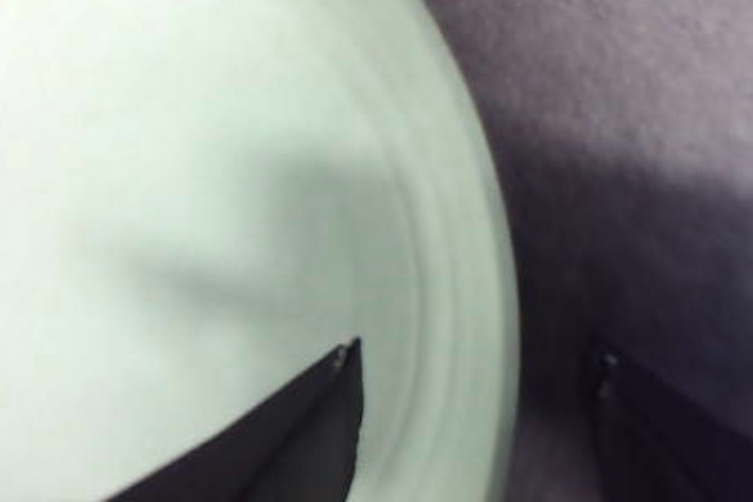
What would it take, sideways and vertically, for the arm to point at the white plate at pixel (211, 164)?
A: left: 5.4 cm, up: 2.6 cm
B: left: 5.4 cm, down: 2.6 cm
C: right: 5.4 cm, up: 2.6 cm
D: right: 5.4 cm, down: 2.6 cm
A

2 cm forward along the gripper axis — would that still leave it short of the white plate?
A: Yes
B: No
A

